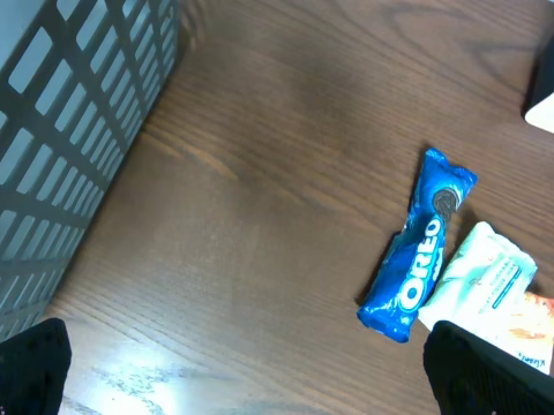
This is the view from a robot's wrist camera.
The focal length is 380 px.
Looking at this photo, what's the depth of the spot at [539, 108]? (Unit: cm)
about 42.9 centimeters
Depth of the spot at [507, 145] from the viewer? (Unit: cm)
about 44.2 centimeters
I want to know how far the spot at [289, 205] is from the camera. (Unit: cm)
about 38.5 centimeters
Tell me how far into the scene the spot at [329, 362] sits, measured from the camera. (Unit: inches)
about 14.5 inches
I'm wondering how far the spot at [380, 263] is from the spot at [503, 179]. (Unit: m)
about 0.175 meters
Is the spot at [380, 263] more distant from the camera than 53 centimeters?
no
